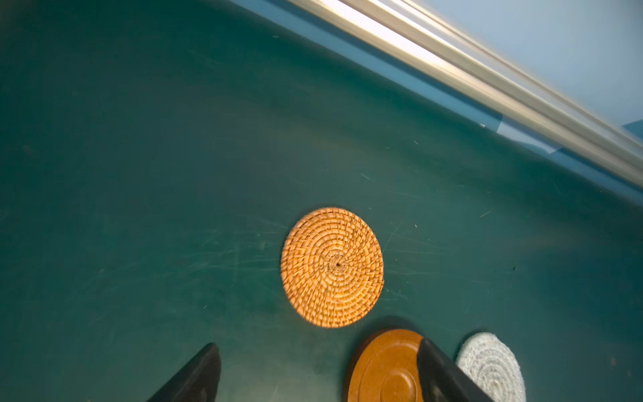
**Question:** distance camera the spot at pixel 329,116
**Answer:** About 24.9 centimeters.

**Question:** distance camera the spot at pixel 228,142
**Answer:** About 20.7 centimeters.

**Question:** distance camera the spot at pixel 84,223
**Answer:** About 16.3 centimeters.

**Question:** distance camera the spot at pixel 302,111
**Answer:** About 23.9 centimeters.

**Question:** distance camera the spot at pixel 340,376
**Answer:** About 20.1 centimeters.

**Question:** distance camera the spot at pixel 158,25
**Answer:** About 20.6 centimeters.

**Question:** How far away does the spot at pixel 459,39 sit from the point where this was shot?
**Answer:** About 20.6 centimeters.

